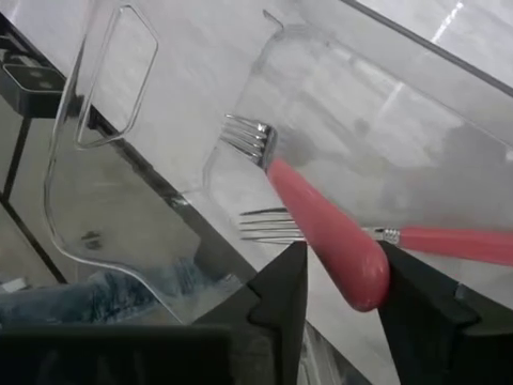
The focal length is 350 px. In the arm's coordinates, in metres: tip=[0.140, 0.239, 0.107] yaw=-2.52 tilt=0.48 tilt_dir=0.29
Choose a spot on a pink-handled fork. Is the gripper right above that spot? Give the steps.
Pink-handled fork: at (320, 218)
Going straight down, the gripper lands at: (338, 253)
Offset right in the picture ≈ -0.008 m
Offset up in the picture ≈ 0.009 m
Picture right, in the arm's axes = (cos(yaw), sin(yaw)) = (cos(-2.52), sin(-2.52)) = (-0.813, -0.582)
Picture up, in the arm's axes = (-sin(yaw), cos(yaw)) = (0.582, -0.813)
Move = offset right × picture right + offset up × picture up = -0.008 × (-0.813, -0.582) + 0.009 × (0.582, -0.813) = (0.012, -0.003) m
Target = tip + move = (0.140, 0.239) + (0.012, -0.003) = (0.152, 0.236) m
Distance to move = √(0.012² + (-0.003)²) = 0.012 m
Lined up (within 0.02 m)? 0.012 < 0.02, so yes
